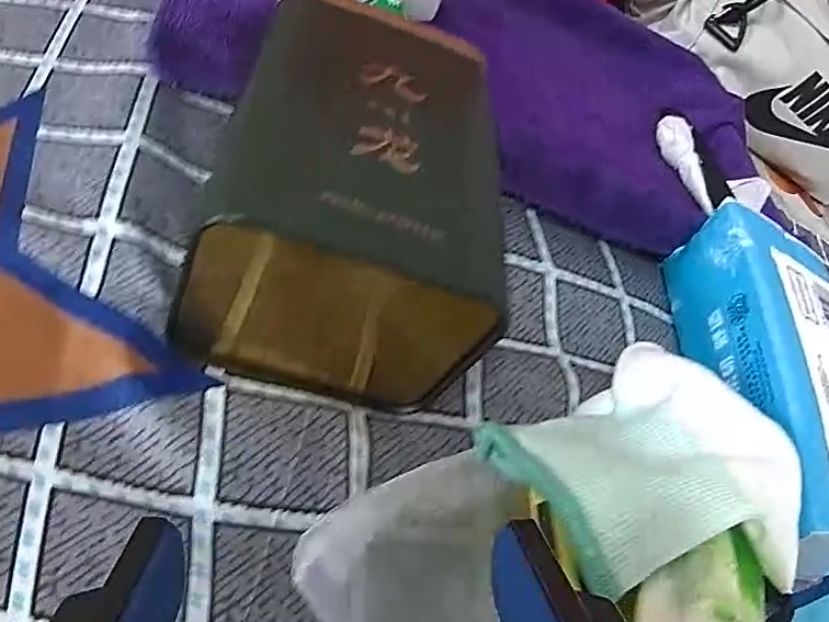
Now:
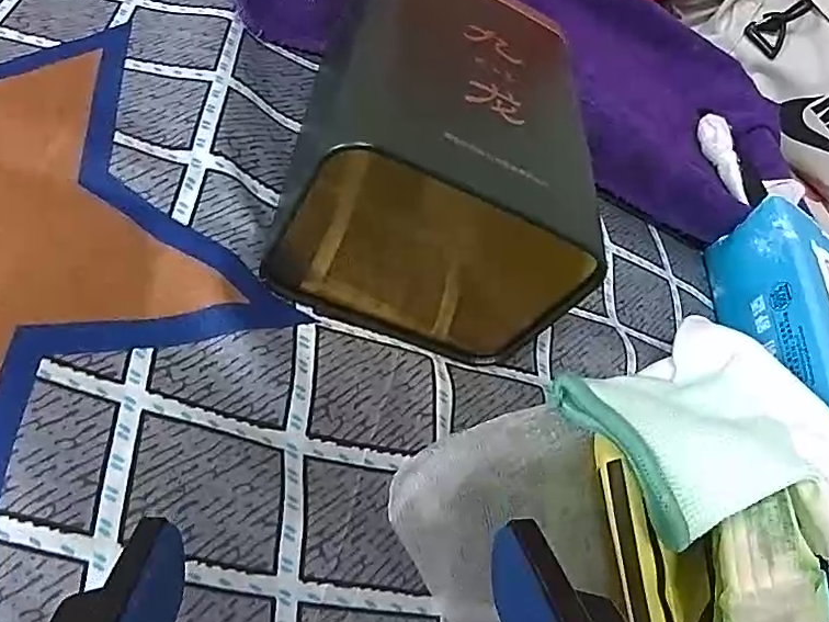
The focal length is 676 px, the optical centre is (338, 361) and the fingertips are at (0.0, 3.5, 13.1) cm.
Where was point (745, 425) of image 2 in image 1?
[682, 465]
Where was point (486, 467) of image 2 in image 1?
[402, 521]
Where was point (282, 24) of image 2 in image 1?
[198, 73]
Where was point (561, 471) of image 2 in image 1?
[490, 515]
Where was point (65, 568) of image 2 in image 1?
out of view
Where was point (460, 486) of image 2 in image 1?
[371, 542]
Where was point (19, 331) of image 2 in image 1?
out of view
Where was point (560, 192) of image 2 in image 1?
[456, 242]
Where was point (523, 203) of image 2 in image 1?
[412, 259]
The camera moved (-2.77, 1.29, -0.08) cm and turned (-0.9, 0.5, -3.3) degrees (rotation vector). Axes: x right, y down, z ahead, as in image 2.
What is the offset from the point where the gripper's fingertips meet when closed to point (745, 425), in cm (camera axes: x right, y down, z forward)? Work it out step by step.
In image 1: (682, 465)
Lens distortion: too large to triangulate
Depth ≈ 17.3 cm
Right of the camera ≈ 12.0 cm
Down from the camera ≈ 1.9 cm
From the fingertips = (right, down, depth) - fingertips = (12.0, 1.9, 17.3) - (0.0, 3.5, 13.1) = (12.0, -1.6, 4.2) cm
Is that point where the fingertips would close? no
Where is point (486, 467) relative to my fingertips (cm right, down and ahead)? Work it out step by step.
In image 1: (402, 521)
Lens distortion: small
Without the rotation = (402, 521) rotated by (0.9, -0.5, 3.3) degrees = (387, 513)
Disparity in x = 387 - 486 = -99 px
Pixels from centre = 387 - 338 = 49 px
Depth = (focal length * move right - pixels from centre * move ahead) / disparity = (676 * (-2.77) - 49 * (-0.08)) / (-99) = (-1872.52 - (-3.92)) / (-99) = -1868.6 / (-99) = 18.9 cm
Right of the camera = (x - centre x) * depth / focal length = (486 - 338) * 18.9 / 676 = 4.1 cm
Down from the camera = (y - centre y) * depth / focal length = (467 - 361) * 18.9 / 676 = 3.0 cm
From the fingertips = (right, down, depth) - fingertips = (4.1, 3.0, 18.9) - (0.0, 3.5, 13.1) = (4.1, -0.5, 5.8) cm
Is that point where the fingertips would close? no
